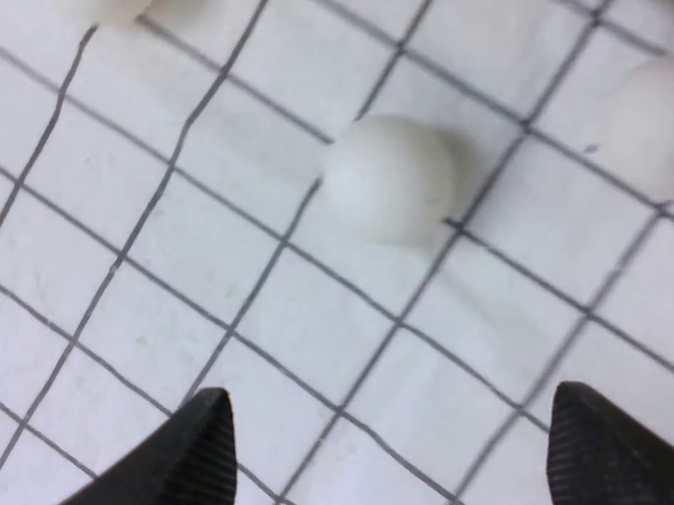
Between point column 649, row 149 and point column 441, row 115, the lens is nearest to point column 649, row 149.
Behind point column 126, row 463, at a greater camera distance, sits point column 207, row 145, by 142 millimeters.
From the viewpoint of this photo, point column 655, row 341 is 200 millimeters away.
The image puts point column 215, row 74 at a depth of 230 millimeters.
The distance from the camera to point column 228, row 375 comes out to 234 millimeters.
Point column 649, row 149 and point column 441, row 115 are 66 millimeters apart.
